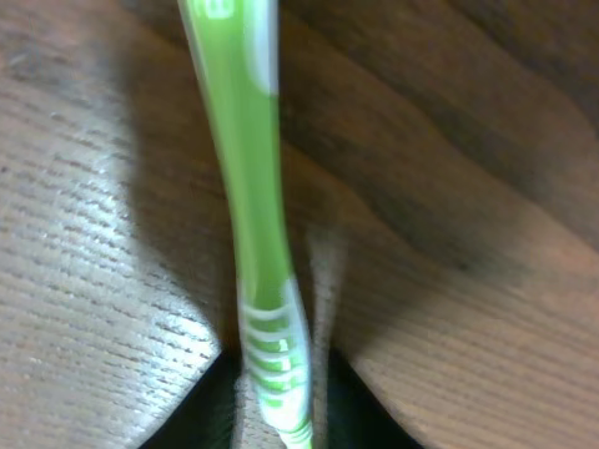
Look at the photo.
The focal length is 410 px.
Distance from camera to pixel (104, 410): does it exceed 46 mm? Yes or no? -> yes
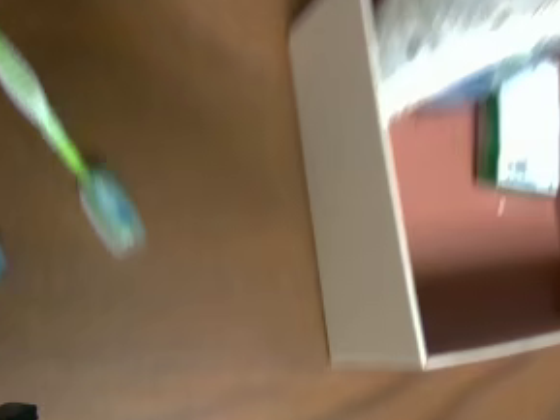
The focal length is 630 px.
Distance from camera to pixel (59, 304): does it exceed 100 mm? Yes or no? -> yes
